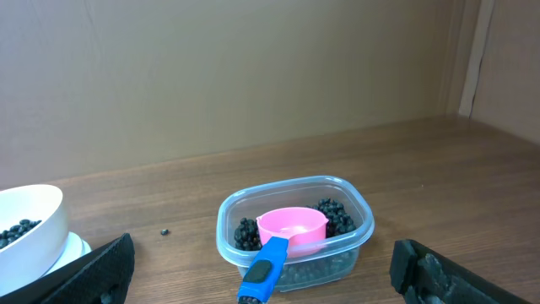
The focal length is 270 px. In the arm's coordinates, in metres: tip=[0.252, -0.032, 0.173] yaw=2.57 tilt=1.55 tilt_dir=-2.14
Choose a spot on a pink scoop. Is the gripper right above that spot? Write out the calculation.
Pink scoop: at (295, 224)
Where the gripper would land: below the image
Error right in the image: about 0.014 m
Error up in the image: about 0.169 m
Image right, in the arm's axes = (cos(yaw), sin(yaw)) = (cos(2.57), sin(2.57)) = (-0.841, 0.541)
Image up, in the arm's axes = (-sin(yaw), cos(yaw)) = (-0.541, -0.841)
Move = error right * image right + error up * image up = 0.014 * (-0.841, 0.541) + 0.169 * (-0.541, -0.841) = (-0.103, -0.135) m
Goal = tip + move = (0.252, -0.032) + (-0.103, -0.135) = (0.149, -0.167) m
Length of the move = sqrt((-0.103)^2 + (-0.135)^2) = 0.170 m
Lined up (within 0.02 m)? 0.170 >= 0.02, so no
